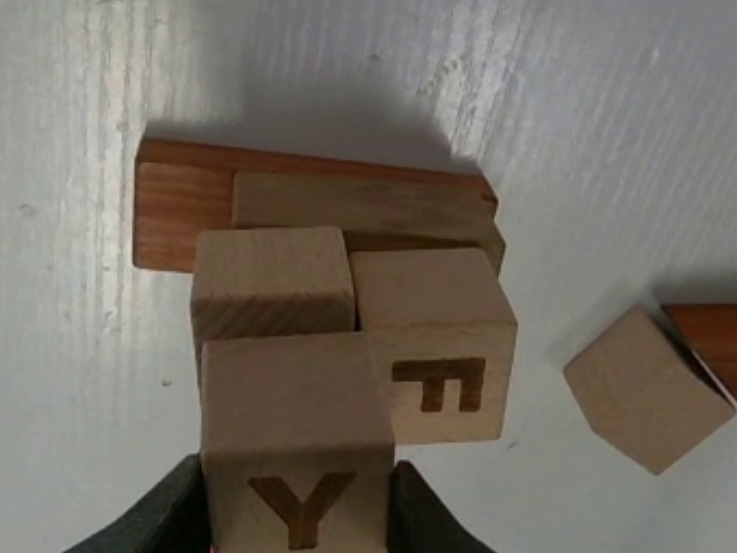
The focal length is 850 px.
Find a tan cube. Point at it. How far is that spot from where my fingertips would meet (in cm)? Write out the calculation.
Where the fingertips would meet: pixel (299, 475), depth ≈ 14.9 cm
Tan cube: pixel (642, 391), depth ≈ 23.2 cm
Ahead = object depth − fingertip depth = 23.2 − 14.9 = 8.3 cm
Right of the fingertips ≈ 9.1 cm
Down from the fingertips ≈ -1.3 cm
Distance = √(ahead² + right² + down²) = √(8.3² + 9.1² + (-1.3)²) = 12.4 cm
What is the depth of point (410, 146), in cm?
21.6
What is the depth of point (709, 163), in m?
0.224
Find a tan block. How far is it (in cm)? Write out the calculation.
Position in the image: (438, 324)
Opposite edges: (432, 251), (441, 442)
Size in pixels = √((441 − 432)² + (442 − 251)²) = 191 px
True size ≈ 3.9 cm
Depth = focal length × true size ÷ size in pixels = 850 × 3.9 ÷ 191 = 17.4 cm
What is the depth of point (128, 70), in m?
0.200
